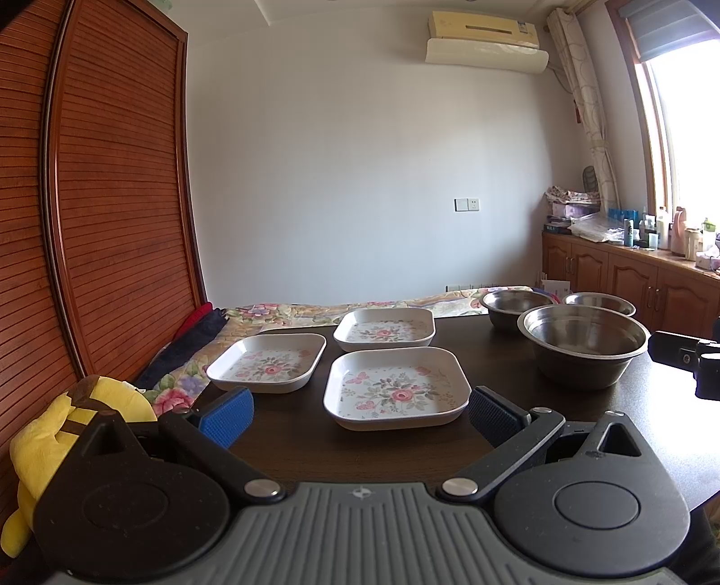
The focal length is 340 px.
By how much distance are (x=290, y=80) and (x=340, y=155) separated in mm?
690

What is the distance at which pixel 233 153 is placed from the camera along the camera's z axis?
79.74 inches

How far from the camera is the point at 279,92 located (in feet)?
6.24

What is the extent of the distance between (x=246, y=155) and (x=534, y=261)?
2188 mm

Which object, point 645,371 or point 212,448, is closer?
point 212,448

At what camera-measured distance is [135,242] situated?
88.7cm

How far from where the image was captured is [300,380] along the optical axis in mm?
387

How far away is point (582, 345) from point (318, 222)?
2001 mm

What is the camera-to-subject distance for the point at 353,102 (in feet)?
6.35

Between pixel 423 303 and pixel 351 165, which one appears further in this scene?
pixel 351 165

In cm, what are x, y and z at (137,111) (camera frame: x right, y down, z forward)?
(-77.7, -69.3, 79.4)

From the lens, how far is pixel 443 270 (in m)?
2.27

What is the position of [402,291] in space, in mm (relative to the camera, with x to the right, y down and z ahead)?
(264, -154, 2321)

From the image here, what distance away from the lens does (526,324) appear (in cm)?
38.7

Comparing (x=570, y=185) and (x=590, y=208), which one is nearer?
(x=590, y=208)

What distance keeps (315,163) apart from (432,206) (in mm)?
833

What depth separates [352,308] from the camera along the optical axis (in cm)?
151.4

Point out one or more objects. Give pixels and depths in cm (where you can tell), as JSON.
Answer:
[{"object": "wall-mounted air conditioner", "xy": [486, 45], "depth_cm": 156.0}, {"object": "louvred wooden wardrobe", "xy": [90, 225], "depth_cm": 66.6}, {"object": "large stainless steel bowl", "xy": [583, 344], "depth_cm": 38.9}, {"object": "floral bedspread", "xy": [288, 313], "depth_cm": 148.9}, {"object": "dark wooden counter", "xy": [288, 432], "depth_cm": 31.5}, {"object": "yellow plush toy", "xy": [59, 432]}]
